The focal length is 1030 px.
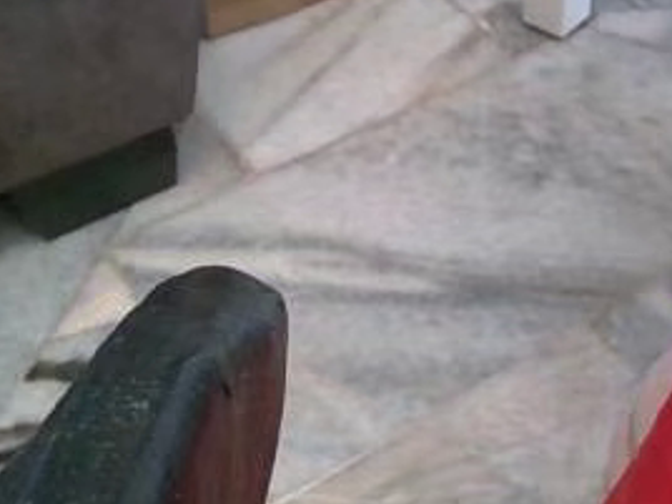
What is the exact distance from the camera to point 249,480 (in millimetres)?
91

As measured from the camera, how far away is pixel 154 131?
0.803m

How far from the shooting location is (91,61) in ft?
2.376

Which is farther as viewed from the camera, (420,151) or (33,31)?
(420,151)

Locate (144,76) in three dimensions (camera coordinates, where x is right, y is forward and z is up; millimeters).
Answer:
(-136, 752, 126)

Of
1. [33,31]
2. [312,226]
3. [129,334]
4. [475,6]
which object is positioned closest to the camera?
[129,334]

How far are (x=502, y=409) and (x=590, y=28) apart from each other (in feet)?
1.389

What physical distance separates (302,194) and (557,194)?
8.20 inches

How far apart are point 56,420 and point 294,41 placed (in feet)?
3.005

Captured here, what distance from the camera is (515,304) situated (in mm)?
749

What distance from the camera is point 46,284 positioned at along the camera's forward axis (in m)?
0.809

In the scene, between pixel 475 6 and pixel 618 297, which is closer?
pixel 618 297

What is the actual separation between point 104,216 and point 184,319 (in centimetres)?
77.7

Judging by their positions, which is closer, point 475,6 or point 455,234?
point 455,234

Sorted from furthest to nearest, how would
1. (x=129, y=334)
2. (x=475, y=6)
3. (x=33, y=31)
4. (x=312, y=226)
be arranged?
1. (x=475, y=6)
2. (x=312, y=226)
3. (x=33, y=31)
4. (x=129, y=334)

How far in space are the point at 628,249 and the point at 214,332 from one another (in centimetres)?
72.5

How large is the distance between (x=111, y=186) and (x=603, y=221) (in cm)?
38.8

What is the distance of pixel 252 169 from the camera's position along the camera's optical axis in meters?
0.865

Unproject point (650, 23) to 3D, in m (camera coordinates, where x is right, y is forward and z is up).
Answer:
(0.297, 0.936, 0.216)

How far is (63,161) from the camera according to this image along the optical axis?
773mm

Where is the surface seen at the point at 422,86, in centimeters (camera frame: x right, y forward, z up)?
(7.8, 91.1, 14.8)

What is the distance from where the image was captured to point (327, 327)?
0.756 metres

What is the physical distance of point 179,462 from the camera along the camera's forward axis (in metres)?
0.069
